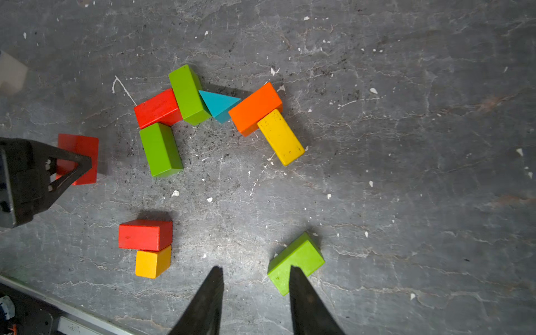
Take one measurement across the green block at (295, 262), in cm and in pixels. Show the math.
Actual size ≈ 6.3 cm
Opposite edges: (272, 282), (317, 245)
Size in pixels = √((317 - 272)² + (282 - 245)²) = 58 px
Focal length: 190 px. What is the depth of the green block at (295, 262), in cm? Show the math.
Depth = focal length × actual size / size in pixels = 190 × 6.3 / 58 = 20.6 cm
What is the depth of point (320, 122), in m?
0.237
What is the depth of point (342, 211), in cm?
22.9
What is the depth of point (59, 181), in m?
0.218
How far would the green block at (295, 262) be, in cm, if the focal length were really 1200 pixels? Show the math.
Depth = focal length × actual size / size in pixels = 1200 × 6.3 / 58 = 130.3 cm
